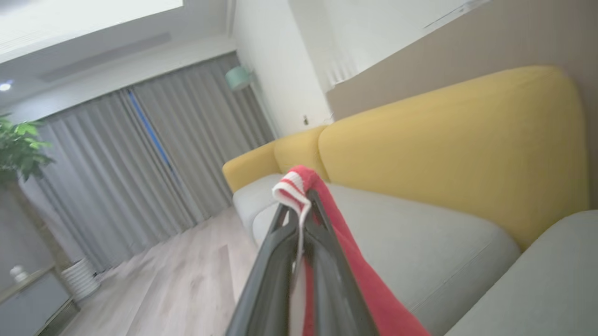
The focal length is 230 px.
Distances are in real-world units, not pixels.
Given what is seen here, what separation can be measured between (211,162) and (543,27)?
338.3 cm

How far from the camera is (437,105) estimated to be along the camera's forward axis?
0.704 m

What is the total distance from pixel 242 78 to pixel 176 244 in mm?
2222

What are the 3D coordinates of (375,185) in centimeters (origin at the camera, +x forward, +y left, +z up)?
(110.8, -37.0, -3.4)

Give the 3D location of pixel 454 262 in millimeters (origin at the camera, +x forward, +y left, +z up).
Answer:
(519, -361, -195)

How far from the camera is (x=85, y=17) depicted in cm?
196.0

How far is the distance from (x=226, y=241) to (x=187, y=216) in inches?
54.91

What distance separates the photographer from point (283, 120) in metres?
2.838

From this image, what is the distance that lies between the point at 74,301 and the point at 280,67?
301.5cm

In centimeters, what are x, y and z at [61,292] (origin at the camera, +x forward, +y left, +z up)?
(188.4, 209.4, -101.0)

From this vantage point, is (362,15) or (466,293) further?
(362,15)

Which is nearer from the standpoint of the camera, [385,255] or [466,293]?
[466,293]

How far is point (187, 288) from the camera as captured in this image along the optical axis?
1639 mm

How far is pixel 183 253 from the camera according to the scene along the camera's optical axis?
92.72 inches

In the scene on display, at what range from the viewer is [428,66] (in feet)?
3.112

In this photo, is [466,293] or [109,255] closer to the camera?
[466,293]

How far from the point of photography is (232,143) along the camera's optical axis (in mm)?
3418

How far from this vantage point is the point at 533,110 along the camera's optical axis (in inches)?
19.95

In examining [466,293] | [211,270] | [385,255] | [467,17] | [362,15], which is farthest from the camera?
[211,270]

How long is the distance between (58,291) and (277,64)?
2859 millimetres

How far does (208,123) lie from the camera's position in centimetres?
328.8

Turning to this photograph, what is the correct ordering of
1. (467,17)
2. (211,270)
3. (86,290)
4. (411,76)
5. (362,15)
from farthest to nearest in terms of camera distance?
1. (86,290)
2. (211,270)
3. (362,15)
4. (411,76)
5. (467,17)

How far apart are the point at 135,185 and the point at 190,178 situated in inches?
27.49
